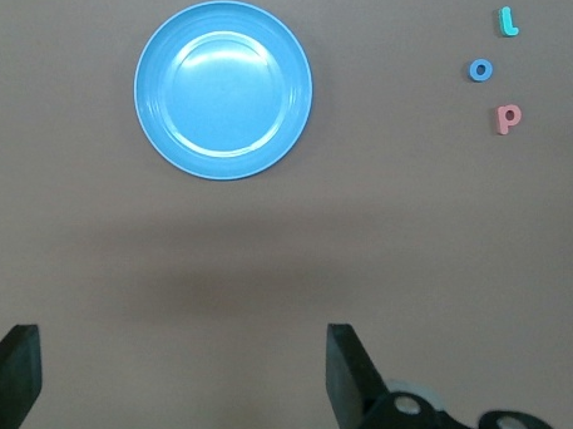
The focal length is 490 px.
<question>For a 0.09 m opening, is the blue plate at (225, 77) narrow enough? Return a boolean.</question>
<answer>false</answer>
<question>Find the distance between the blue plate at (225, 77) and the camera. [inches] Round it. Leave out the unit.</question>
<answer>22</answer>
